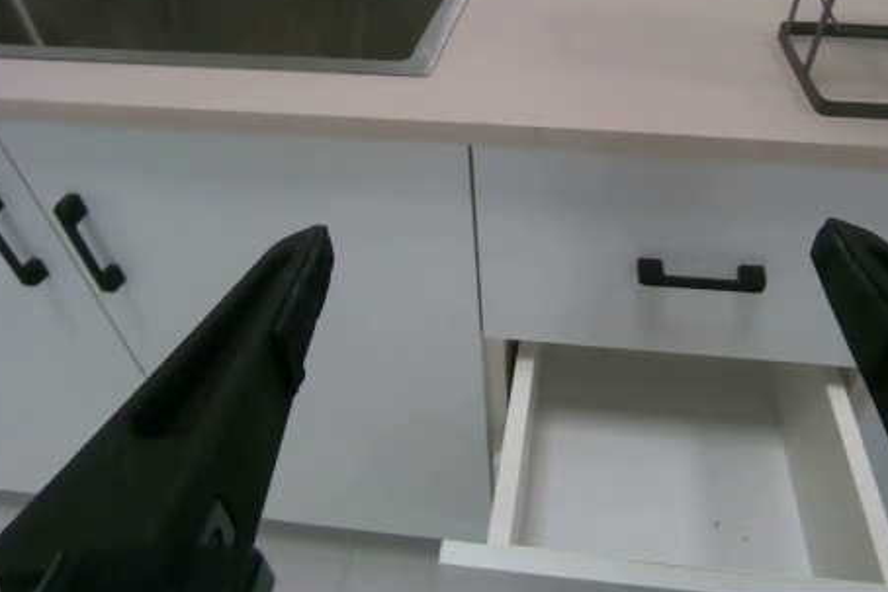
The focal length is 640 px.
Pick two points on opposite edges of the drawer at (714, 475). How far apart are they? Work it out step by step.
Real span ≈ 31.7 cm
Endpoints: (501, 459), (875, 488)
Span in pixels = √((875 − 501)² + (488 − 459)²) = 375 px
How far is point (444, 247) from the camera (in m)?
0.524
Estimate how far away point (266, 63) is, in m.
0.502
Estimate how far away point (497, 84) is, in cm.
47.6
